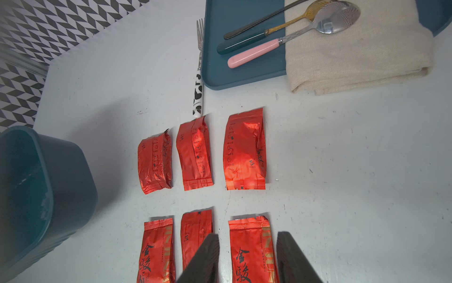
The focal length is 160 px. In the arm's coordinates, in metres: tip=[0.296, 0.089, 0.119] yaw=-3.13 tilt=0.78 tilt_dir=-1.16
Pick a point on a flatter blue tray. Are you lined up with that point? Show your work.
Flatter blue tray: pixel (220, 73)
Where the gripper would land if lowered straight down: (271, 212)
Gap right in the picture ~ -0.075 m
Gap up in the picture ~ 0.201 m
Picture right, in the arm's axes = (cos(yaw), sin(yaw)) = (cos(-3.13), sin(-3.13)) = (-1.000, -0.012)
Picture up, in the arm's axes = (-sin(yaw), cos(yaw)) = (0.012, -1.000)
Move = gap right * picture right + gap up * picture up = -0.075 * (-1.000, -0.012) + 0.201 * (0.012, -1.000) = (0.077, -0.200) m
New position = tip + move = (0.296, 0.089) + (0.077, -0.200) = (0.373, -0.111) m
Length of the move = sqrt(0.077**2 + (-0.200)**2) = 0.214 m
Lined up (within 0.02 m)? 0.214 >= 0.02, so no
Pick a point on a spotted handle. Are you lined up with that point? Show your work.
Spotted handle: pixel (199, 81)
Where the gripper would land if lowered straight down: (271, 212)
Gap right in the picture ~ -0.115 m
Gap up in the picture ~ 0.197 m
Picture right, in the arm's axes = (cos(yaw), sin(yaw)) = (cos(-3.13), sin(-3.13)) = (-1.000, -0.012)
Picture up, in the arm's axes = (-sin(yaw), cos(yaw)) = (0.012, -1.000)
Move = gap right * picture right + gap up * picture up = -0.115 * (-1.000, -0.012) + 0.197 * (0.012, -1.000) = (0.117, -0.196) m
New position = tip + move = (0.296, 0.089) + (0.117, -0.196) = (0.413, -0.107) m
Length of the move = sqrt(0.117**2 + (-0.196)**2) = 0.228 m
Lined up (within 0.02 m)? 0.228 >= 0.02, so no
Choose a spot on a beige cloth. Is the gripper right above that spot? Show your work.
Beige cloth: pixel (354, 56)
Where the gripper would land if lowered straight down: (271, 212)
Gap right in the picture ~ 0.104 m
Gap up in the picture ~ 0.165 m
Picture right, in the arm's axes = (cos(yaw), sin(yaw)) = (cos(-3.13), sin(-3.13)) = (-1.000, -0.012)
Picture up, in the arm's axes = (-sin(yaw), cos(yaw)) = (0.012, -1.000)
Move = gap right * picture right + gap up * picture up = 0.104 * (-1.000, -0.012) + 0.165 * (0.012, -1.000) = (-0.102, -0.166) m
New position = tip + move = (0.296, 0.089) + (-0.102, -0.166) = (0.194, -0.077) m
Length of the move = sqrt((-0.102)**2 + (-0.166)**2) = 0.195 m
Lined up (within 0.02 m)? 0.195 >= 0.02, so no
